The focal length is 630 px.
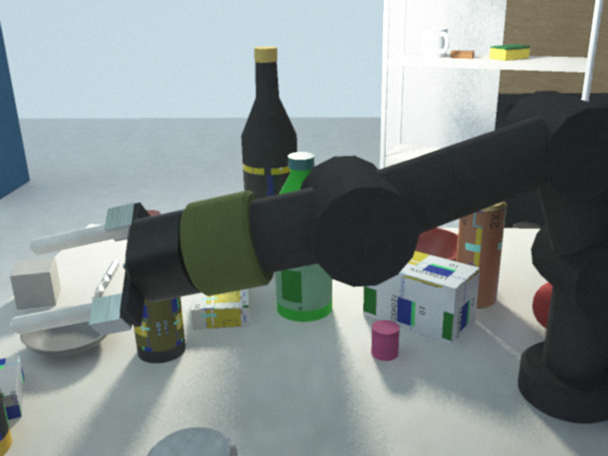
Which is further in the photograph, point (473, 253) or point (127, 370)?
point (473, 253)

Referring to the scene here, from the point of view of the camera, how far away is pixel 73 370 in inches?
26.50

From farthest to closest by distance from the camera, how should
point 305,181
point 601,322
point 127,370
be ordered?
point 127,370
point 601,322
point 305,181

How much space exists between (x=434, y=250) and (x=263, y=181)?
0.877 ft

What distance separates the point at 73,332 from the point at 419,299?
1.320ft

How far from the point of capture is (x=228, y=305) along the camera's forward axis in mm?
745

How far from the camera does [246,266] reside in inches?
17.23

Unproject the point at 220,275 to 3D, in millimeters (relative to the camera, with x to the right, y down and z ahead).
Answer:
(-58, 33, 443)

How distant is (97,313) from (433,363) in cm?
36.9

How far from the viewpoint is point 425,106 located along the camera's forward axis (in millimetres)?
2184

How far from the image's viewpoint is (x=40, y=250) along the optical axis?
51.7 cm

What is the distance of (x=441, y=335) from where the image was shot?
0.708m

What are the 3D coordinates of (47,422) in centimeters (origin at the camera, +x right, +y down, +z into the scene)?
(-24.1, 18.3, 59.4)

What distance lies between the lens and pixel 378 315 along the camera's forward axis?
0.756 metres

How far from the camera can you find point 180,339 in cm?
69.0

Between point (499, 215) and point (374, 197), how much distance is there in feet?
1.217

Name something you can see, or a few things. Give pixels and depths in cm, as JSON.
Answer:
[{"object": "cylinder", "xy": [385, 340], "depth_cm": 66.8}, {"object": "can", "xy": [483, 249], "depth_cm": 74.5}, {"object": "box", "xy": [220, 310], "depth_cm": 73.9}]

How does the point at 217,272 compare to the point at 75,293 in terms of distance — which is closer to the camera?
the point at 217,272
